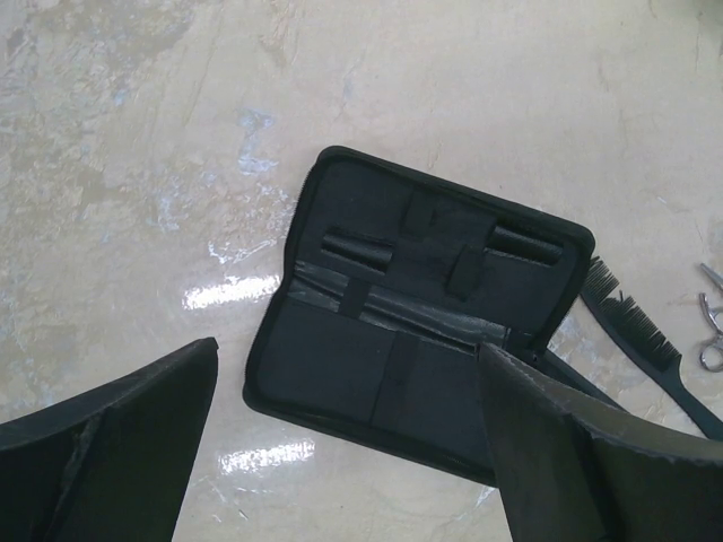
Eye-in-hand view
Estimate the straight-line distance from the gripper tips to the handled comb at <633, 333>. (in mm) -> About 314 mm from the handled comb at <633, 333>.
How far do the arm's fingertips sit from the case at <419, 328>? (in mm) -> roughly 208 mm
